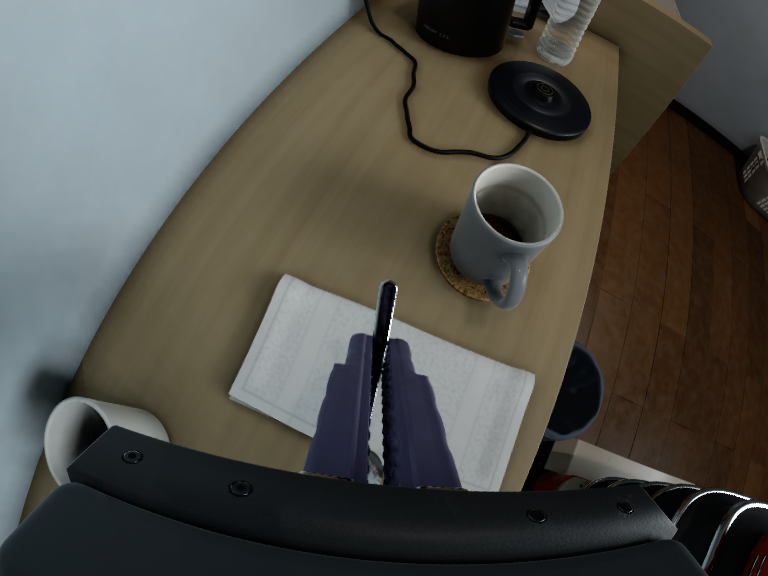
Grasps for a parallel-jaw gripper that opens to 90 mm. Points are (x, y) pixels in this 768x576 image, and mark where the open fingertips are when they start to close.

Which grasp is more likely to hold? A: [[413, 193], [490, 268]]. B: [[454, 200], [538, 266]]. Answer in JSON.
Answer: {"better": "B", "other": "slips"}

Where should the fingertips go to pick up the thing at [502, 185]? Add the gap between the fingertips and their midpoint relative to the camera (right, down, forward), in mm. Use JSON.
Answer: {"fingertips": [[454, 202], [543, 262]], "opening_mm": 90, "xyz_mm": [96, -47, 311]}

